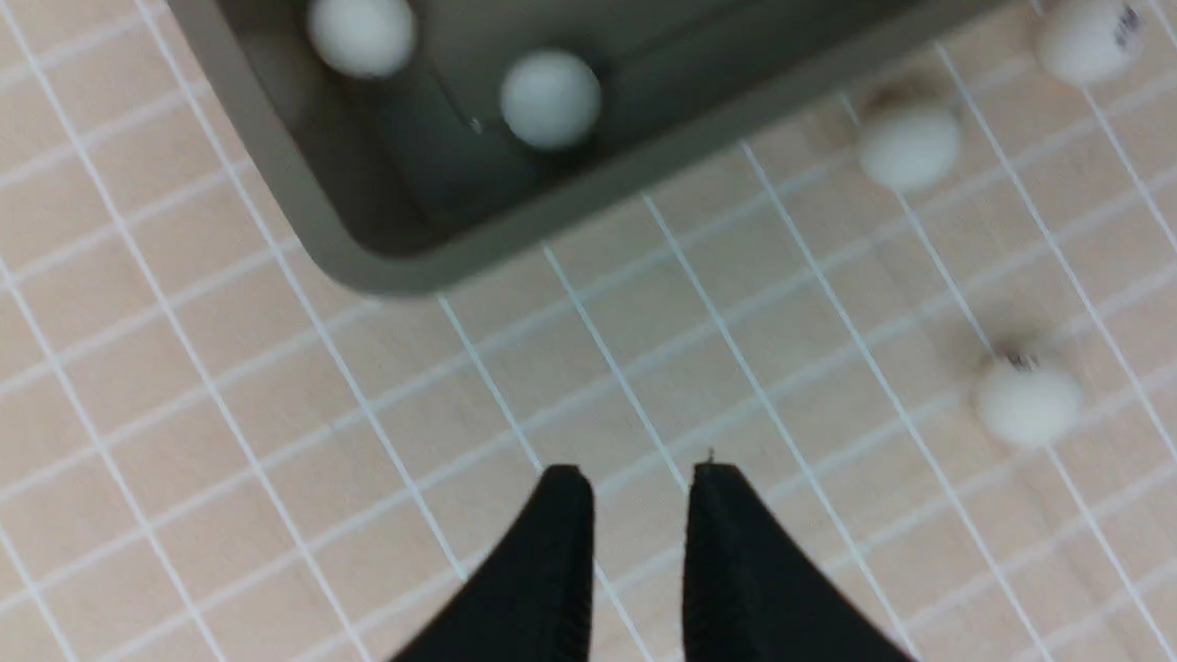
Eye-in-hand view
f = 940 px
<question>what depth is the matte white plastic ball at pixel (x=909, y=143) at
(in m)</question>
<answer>0.369 metres</answer>
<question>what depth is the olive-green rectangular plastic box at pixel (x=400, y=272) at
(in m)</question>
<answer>0.293 metres</answer>
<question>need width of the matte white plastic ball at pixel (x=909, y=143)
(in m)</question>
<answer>0.041 metres</answer>
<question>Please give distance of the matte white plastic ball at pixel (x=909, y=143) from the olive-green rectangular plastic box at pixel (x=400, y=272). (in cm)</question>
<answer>20.4 centimetres</answer>
